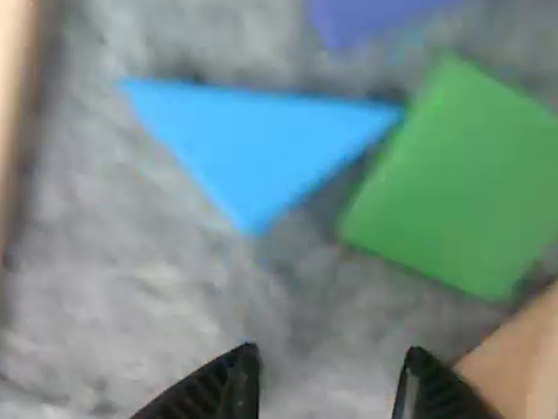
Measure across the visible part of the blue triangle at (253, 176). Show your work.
Real size ≈ 2.4 cm
Edges: (248, 233), (262, 92)
Apparent size = sqrt((262 - 248)^2 + (233 - 92)^2) = 142 px
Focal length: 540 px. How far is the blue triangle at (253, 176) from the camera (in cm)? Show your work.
Depth = focal length * real size / apparent size = 540 * 2.4 / 142 = 9.1 cm
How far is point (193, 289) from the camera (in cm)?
11.6
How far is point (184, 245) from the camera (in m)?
0.112
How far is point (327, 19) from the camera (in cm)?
8.6
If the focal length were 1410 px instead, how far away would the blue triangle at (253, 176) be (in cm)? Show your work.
Depth = focal length * real size / apparent size = 1410 * 2.4 / 142 = 23.8 cm
